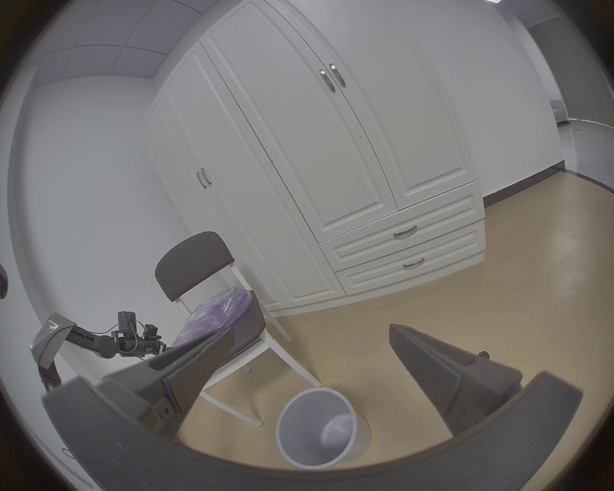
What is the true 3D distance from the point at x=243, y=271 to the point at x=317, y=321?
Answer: 57.3 cm.
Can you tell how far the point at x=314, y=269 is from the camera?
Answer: 91.3 cm.
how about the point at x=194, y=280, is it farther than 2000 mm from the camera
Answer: No.
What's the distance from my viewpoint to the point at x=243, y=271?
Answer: 106.7 cm.
